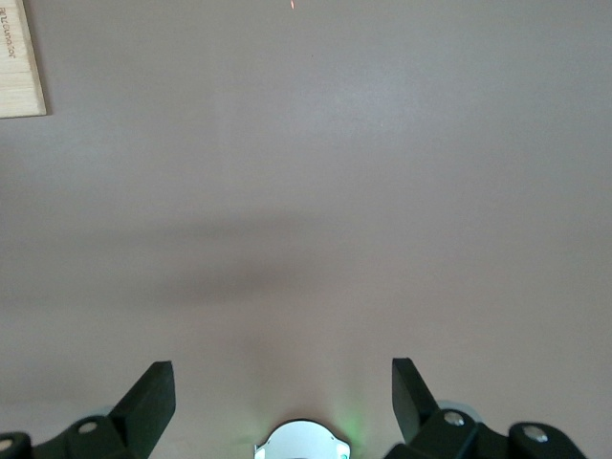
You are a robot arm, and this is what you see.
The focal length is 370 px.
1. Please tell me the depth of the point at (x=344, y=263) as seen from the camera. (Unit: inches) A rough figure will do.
About 26in from the camera.
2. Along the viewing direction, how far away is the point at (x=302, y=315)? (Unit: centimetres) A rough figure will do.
68cm.
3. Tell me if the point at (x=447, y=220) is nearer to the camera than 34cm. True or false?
false
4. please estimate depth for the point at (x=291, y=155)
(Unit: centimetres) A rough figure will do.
Estimated at 62cm.
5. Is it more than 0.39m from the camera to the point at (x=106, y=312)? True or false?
true
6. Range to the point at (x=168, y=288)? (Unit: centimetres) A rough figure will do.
Looks like 67cm.
